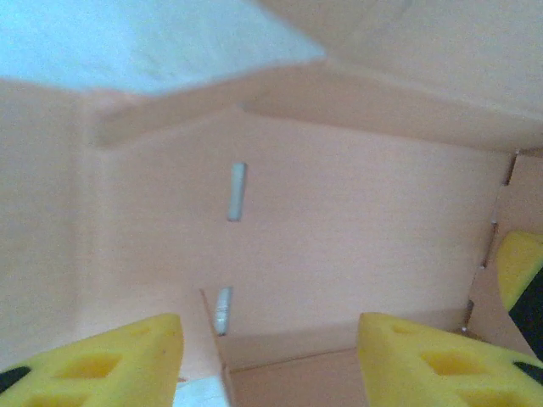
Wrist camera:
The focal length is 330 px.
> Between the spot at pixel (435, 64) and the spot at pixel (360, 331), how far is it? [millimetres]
111 mm.
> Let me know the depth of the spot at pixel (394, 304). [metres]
0.162 m.
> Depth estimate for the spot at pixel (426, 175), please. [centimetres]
14.9 cm.
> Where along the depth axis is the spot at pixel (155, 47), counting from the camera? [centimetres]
9.3 cm.
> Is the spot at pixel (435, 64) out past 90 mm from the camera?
Yes.
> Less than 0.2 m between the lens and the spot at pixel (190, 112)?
Yes.
